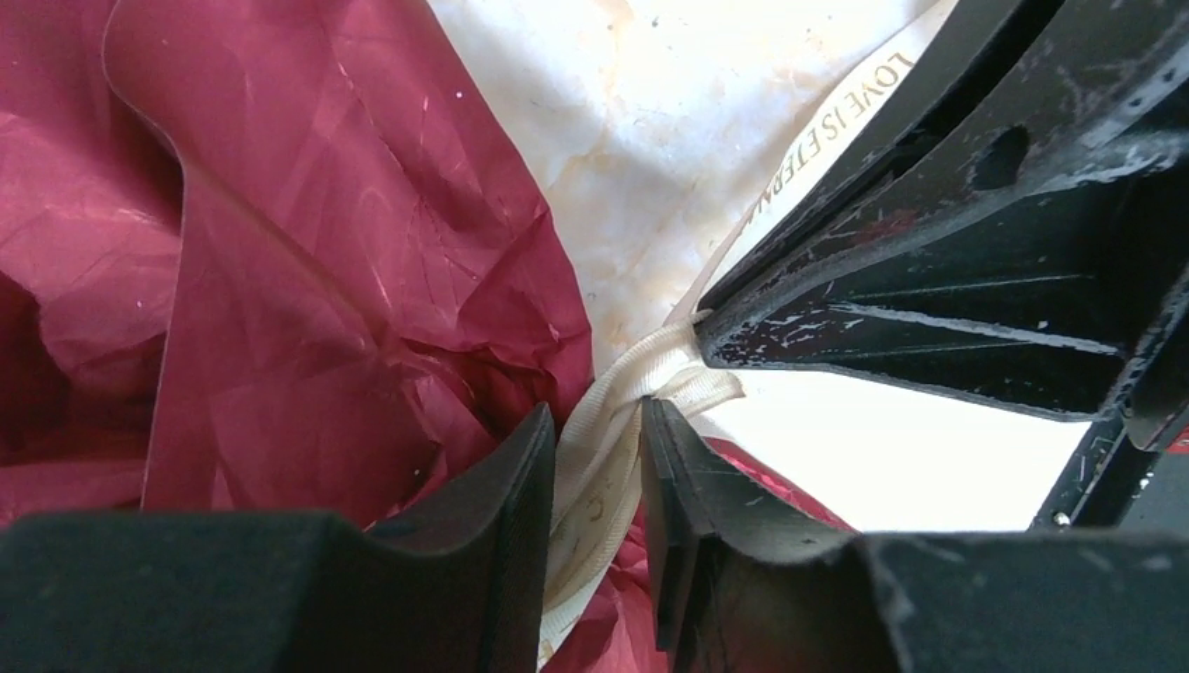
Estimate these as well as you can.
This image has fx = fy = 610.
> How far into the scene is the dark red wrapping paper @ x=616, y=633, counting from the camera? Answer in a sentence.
Seen from the camera, the dark red wrapping paper @ x=616, y=633 lies at a depth of 6.1 inches.
